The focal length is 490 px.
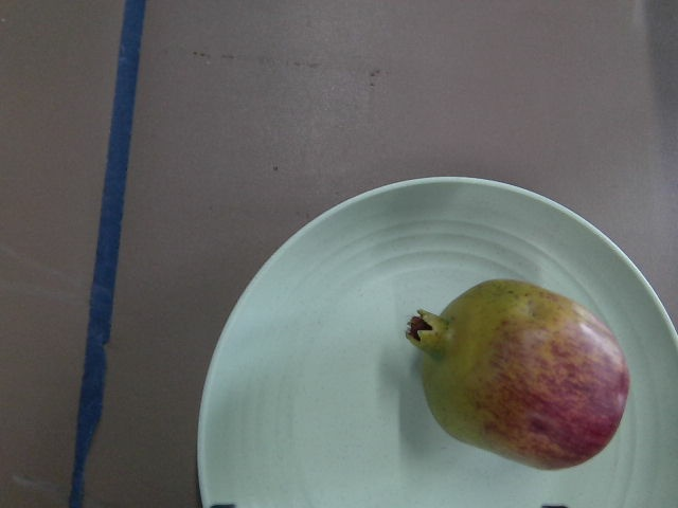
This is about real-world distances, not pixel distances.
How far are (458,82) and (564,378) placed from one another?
170mm

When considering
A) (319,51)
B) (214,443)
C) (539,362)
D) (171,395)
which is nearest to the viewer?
(539,362)

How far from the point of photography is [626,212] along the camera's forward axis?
0.274 meters

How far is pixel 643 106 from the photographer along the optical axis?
286 millimetres

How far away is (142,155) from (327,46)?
113 mm

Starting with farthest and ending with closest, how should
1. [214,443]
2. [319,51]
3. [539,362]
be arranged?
[319,51]
[214,443]
[539,362]

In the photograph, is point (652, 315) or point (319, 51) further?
point (319, 51)

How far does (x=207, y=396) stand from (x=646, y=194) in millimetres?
258

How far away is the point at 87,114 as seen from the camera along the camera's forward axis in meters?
0.242

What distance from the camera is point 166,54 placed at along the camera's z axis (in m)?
0.252

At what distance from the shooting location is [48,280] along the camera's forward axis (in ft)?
0.750

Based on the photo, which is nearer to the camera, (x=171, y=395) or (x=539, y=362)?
(x=539, y=362)

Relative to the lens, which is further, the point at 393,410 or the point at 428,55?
the point at 428,55

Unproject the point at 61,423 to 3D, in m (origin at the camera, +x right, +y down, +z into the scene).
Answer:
(-0.126, 0.078, 0.221)

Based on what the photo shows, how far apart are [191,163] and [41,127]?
0.073 meters

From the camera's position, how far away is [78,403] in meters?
0.223

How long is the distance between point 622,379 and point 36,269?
0.255 m

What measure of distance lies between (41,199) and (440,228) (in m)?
0.193

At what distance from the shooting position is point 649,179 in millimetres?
279

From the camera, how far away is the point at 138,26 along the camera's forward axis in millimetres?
252

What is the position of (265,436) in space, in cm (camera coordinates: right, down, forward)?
(-3.4, 8.3, 22.1)

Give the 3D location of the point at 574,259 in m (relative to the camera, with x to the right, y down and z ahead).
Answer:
(0.117, 0.004, 0.245)

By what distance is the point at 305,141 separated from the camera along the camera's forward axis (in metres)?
0.255
